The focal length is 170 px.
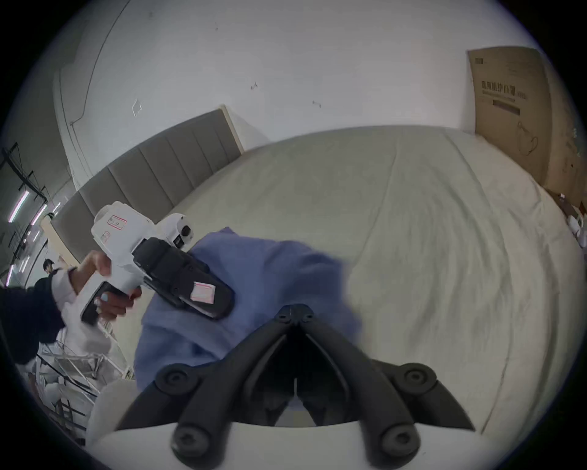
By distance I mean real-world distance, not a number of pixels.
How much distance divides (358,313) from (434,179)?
31.8 cm

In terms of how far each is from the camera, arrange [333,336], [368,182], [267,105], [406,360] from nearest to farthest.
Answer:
[333,336] → [406,360] → [368,182] → [267,105]

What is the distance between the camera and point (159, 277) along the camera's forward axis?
0.136 meters

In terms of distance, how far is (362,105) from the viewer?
0.698 m

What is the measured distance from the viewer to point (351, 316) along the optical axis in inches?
6.00

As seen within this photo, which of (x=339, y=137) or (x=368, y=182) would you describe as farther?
(x=339, y=137)

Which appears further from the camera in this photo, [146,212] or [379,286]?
[146,212]

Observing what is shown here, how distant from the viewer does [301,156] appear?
0.575 m

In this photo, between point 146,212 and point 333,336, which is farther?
point 146,212

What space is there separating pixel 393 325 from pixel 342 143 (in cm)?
63.0

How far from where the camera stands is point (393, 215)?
9.41 inches

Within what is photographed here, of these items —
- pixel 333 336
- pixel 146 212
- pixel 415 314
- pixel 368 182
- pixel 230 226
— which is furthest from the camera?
pixel 146 212

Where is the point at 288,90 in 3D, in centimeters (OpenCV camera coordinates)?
(-2.8, -81.2, 75.6)

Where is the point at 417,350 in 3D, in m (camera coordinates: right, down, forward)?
(0.113, 0.105, 0.108)

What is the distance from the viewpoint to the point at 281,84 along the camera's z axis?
736mm

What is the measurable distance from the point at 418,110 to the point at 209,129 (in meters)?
1.163

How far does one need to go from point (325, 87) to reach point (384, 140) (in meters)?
0.502

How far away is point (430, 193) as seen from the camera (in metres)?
0.245

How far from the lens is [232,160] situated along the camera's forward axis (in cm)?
102.1

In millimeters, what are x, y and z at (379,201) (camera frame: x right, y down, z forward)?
(147, -58, 272)

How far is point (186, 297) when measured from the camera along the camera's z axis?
137mm

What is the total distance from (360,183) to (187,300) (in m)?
0.351

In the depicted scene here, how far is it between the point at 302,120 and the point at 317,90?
0.207 m
